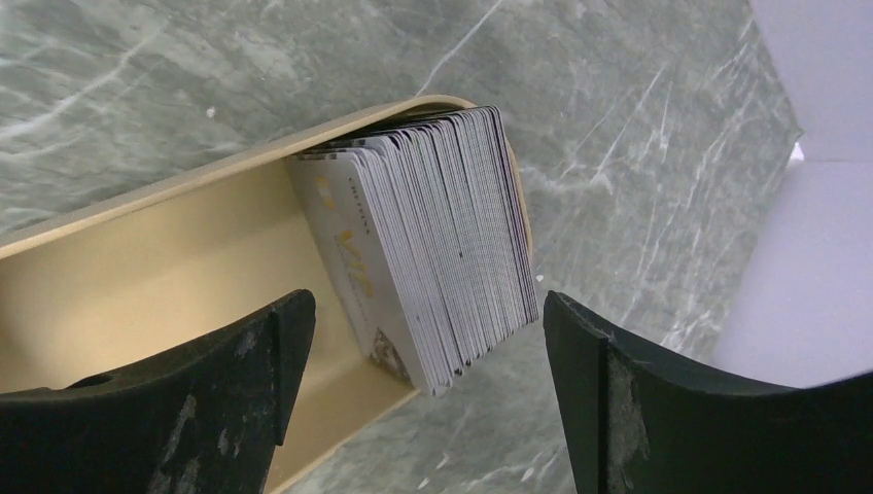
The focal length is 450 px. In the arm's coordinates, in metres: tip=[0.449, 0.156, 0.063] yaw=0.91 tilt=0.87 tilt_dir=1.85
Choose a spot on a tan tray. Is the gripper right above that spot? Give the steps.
Tan tray: at (146, 268)
Where the gripper would land: (427, 300)
Offset right in the image ≈ -0.077 m
Offset up in the image ≈ 0.011 m
Image right, in the arm's axes = (cos(yaw), sin(yaw)) = (cos(0.91), sin(0.91)) = (0.614, 0.790)
Image up, in the arm's axes = (-sin(yaw), cos(yaw)) = (-0.790, 0.614)
Move = offset right × image right + offset up × image up = -0.077 × (0.614, 0.790) + 0.011 × (-0.790, 0.614) = (-0.056, -0.054) m
Target = tip + move = (0.449, 0.156) + (-0.056, -0.054) = (0.393, 0.102) m
Distance to move = √((-0.056)² + (-0.054)²) = 0.078 m
Lined up (within 0.02 m)? 0.078 ≥ 0.02, so no
